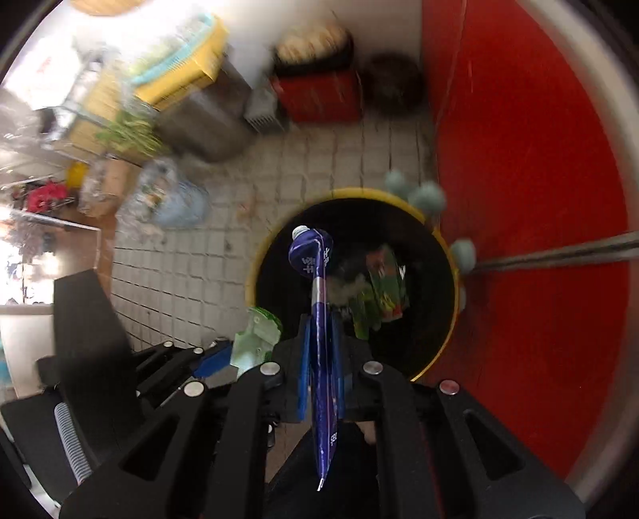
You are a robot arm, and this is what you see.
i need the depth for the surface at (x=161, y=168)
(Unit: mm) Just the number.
746
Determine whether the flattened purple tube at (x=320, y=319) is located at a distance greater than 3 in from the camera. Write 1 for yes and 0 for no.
1
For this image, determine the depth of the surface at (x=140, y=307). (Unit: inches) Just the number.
40.6
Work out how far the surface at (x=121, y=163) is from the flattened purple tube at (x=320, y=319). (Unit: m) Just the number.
1.370
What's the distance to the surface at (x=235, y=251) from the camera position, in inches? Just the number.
35.1
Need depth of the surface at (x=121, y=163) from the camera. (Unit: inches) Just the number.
34.1
